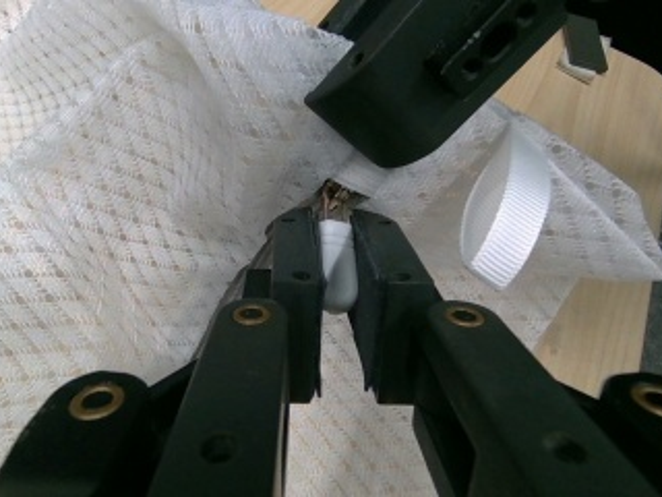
What's the z-distance of pixel [69, 90] from the camera? In millimeters, please.
162 millimeters
What's the z-distance of pixel [423, 371] from the camera? In millimeters, please.
79 millimeters
What's the z-distance of pixel [309, 408] from the camera? In millimeters, please.
140 millimeters
What's the z-distance of pixel [288, 278] from the camera? In millimeters, please.
80 millimeters
